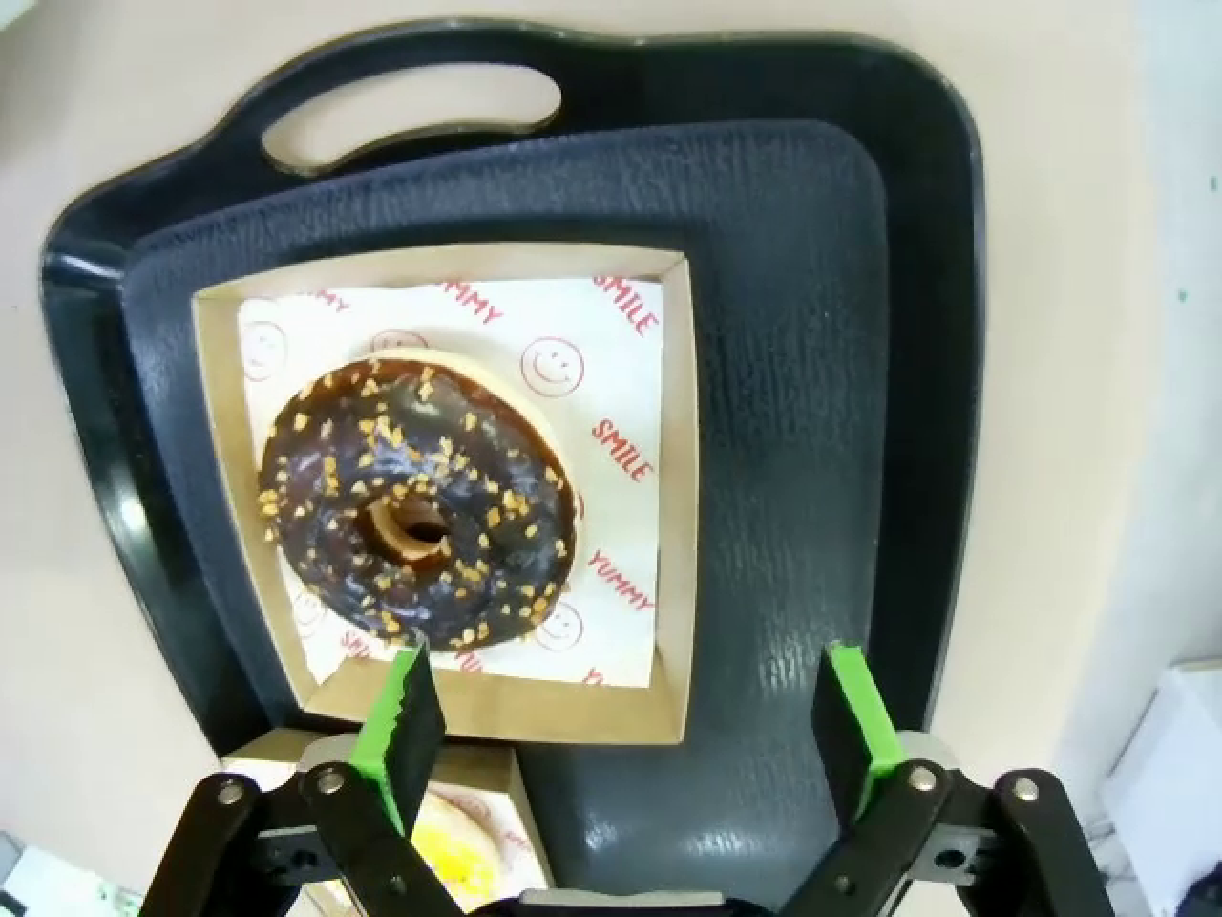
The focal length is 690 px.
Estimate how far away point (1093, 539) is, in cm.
20.5
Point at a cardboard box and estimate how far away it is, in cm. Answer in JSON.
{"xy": [485, 705], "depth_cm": 21.8}
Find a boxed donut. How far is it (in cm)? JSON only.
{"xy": [455, 425], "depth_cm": 16.6}
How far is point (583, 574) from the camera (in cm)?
19.7
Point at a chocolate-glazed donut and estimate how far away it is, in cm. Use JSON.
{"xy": [417, 501], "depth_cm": 17.8}
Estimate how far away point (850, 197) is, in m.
0.17
